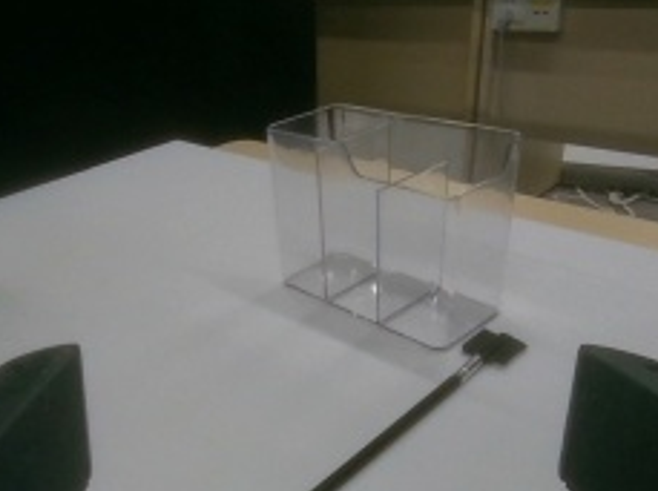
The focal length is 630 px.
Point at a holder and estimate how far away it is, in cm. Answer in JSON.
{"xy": [366, 199], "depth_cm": 32.0}
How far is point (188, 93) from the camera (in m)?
0.985
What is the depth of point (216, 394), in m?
0.315
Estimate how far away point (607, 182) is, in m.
2.018
